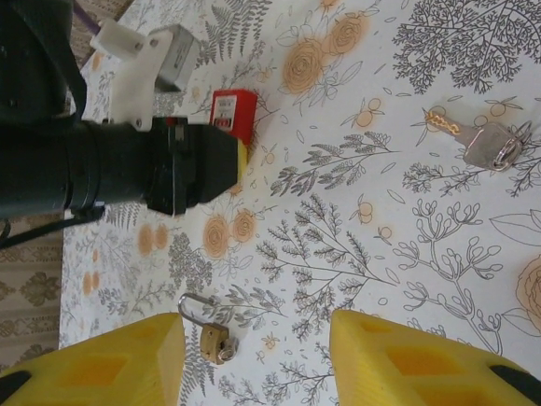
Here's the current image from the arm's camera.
Query: Of the statements the small brass padlock at (217, 347) is nearer or the key at (493, 147) is nearer, regarding closeness to the lens, which one holds? Answer in JSON.
Result: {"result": "the key is nearer"}
Query: For the key at (493, 147) to come late in a sideways sweep across the picture, which side should the sweep start on, left or right? Answer in JSON.
Result: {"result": "left"}
Query: Panning which way, left or right, would carry the key at (493, 147) out of view before it ever reaches the centre? Answer in JSON.
Result: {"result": "left"}
